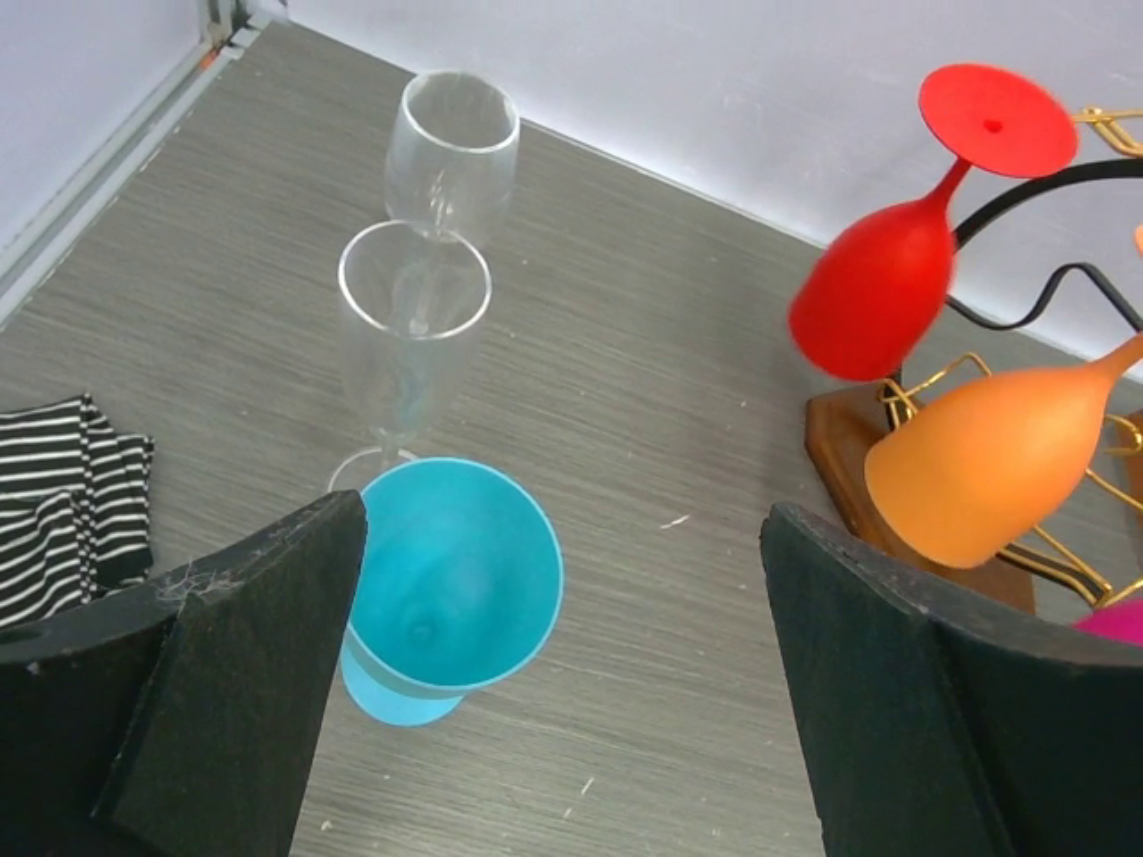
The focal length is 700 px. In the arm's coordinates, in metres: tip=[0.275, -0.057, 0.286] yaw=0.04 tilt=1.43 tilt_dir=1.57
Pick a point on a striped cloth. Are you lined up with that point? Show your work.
Striped cloth: pixel (74, 474)
Going straight down, the gripper lands at: (413, 713)
Error right in the image ≈ -0.193 m
Error up in the image ≈ 0.106 m
Image right, in the arm's axes = (cos(yaw), sin(yaw)) = (cos(0.04), sin(0.04)) = (0.999, 0.040)
Image up, in the arm's axes = (-sin(yaw), cos(yaw)) = (-0.040, 0.999)
Move = error right × image right + error up × image up = -0.193 × (0.999, 0.040) + 0.106 × (-0.040, 0.999) = (-0.197, 0.098) m
New position = tip + move = (0.275, -0.057) + (-0.197, 0.098) = (0.078, 0.041) m
Length of the move = √((-0.197)² + 0.098²) = 0.220 m
Lined up (within 0.02 m)? 0.220 ≥ 0.02, so no
